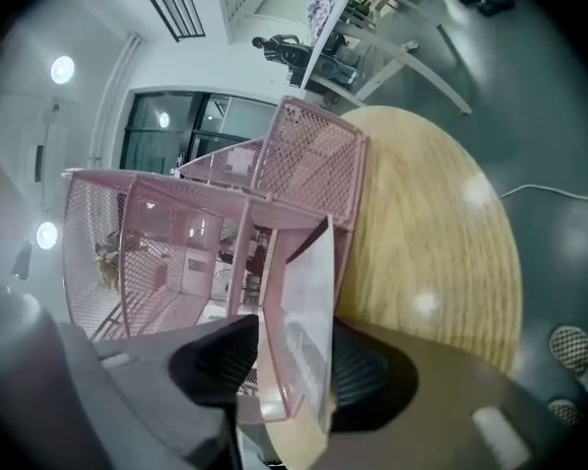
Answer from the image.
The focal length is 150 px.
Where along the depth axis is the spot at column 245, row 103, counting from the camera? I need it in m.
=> 2.571
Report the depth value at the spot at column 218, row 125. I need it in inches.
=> 104.1
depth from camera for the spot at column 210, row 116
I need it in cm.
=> 254.5
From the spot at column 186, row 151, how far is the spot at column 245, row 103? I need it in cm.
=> 157.1
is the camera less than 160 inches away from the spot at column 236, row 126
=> Yes
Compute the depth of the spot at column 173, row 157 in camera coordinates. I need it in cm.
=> 264.7
